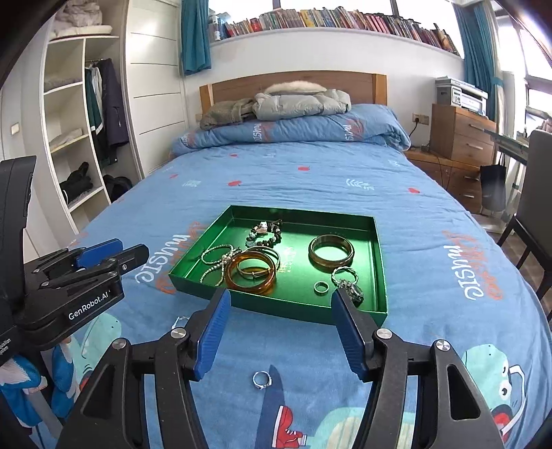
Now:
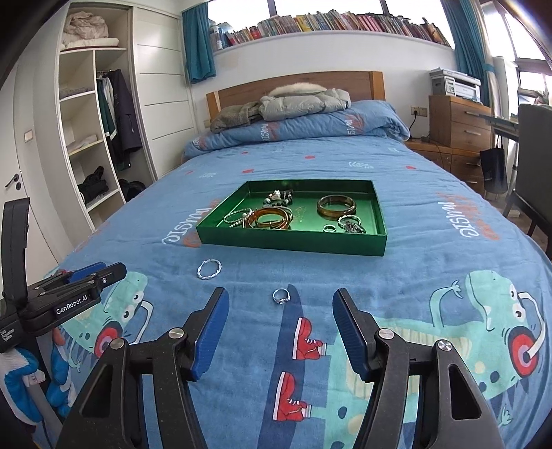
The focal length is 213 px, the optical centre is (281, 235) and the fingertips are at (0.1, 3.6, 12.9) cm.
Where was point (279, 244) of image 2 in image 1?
[263, 307]
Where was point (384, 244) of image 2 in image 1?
[383, 318]
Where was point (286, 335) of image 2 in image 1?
[266, 425]
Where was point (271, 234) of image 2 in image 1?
[253, 299]
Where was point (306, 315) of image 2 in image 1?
[288, 403]
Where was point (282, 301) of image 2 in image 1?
[263, 387]
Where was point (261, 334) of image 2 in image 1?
[240, 420]
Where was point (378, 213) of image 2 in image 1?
[379, 264]
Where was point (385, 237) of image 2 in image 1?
[385, 307]
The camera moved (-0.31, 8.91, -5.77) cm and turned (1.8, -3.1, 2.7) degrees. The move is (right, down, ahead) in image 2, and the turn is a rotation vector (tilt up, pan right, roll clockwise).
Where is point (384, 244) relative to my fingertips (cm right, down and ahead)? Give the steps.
Same point in image 1: (383, 318)
Lens distortion: too large to triangulate
Depth by eye ≈ 26.2 cm
Right of the camera ≈ 13.8 cm
Down from the camera ≈ 1.2 cm
Offset = (right, down, depth) − fingertips = (13.8, 1.2, 26.2) − (0.1, 3.6, 12.9) = (13.7, -2.4, 13.3) cm
Between the fingers? no
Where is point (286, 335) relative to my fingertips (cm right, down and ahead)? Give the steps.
Same point in image 1: (266, 425)
Lens distortion: too large to triangulate
Depth by eye ≈ 19.9 cm
Right of the camera ≈ 0.6 cm
Down from the camera ≈ 10.1 cm
Offset = (right, down, depth) − fingertips = (0.6, 10.1, 19.9) − (0.1, 3.6, 12.9) = (0.5, 6.5, 7.0) cm
Between the fingers? no
